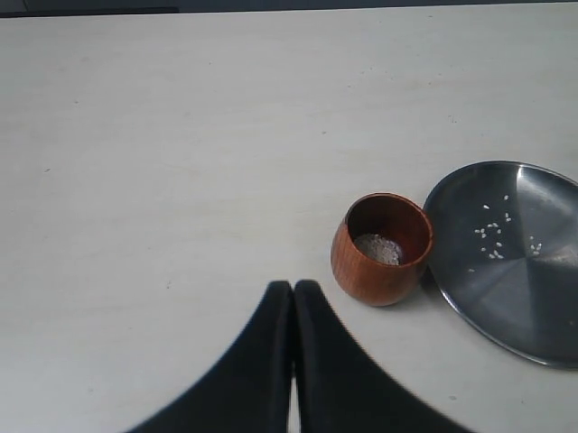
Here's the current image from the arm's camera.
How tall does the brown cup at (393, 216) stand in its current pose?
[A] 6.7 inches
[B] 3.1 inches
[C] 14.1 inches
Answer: [B]
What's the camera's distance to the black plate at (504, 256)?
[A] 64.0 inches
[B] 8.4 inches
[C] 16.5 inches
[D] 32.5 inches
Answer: [C]
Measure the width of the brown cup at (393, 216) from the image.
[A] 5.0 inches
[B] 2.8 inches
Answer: [B]
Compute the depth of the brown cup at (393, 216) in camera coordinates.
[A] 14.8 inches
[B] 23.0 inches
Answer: [A]
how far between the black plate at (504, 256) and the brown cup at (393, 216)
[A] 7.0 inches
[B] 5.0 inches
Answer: [B]
